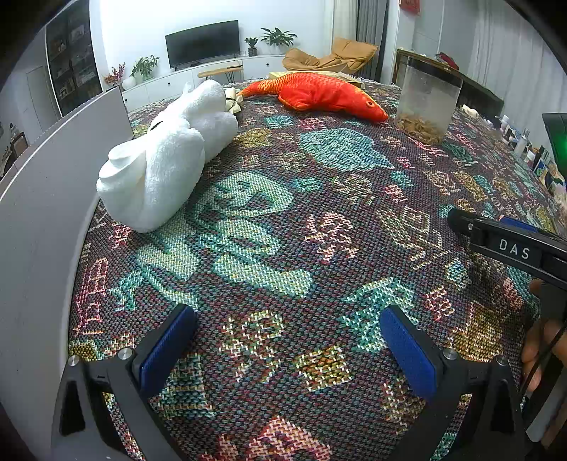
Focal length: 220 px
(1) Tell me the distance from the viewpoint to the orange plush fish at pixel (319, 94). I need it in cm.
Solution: 24.9 centimetres
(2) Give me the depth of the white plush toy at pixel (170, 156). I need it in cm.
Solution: 11.4 centimetres
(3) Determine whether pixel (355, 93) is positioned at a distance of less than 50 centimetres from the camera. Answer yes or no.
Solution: yes
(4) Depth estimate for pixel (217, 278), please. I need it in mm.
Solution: 125 millimetres
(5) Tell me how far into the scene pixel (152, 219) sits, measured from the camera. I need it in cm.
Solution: 13.2 centimetres
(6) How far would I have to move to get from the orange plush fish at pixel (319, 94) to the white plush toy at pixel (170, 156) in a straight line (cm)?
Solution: 23.5 centimetres
